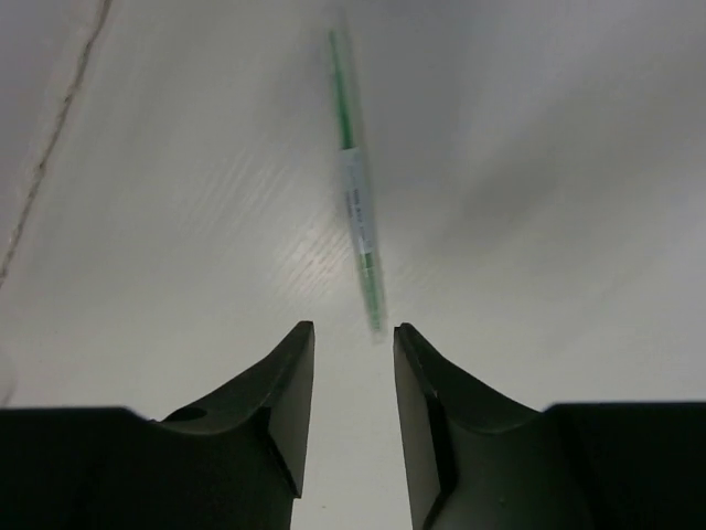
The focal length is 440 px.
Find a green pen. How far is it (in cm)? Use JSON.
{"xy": [359, 203], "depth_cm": 19.6}
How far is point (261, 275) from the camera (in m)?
0.216
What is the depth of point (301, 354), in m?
0.117
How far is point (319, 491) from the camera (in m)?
0.277
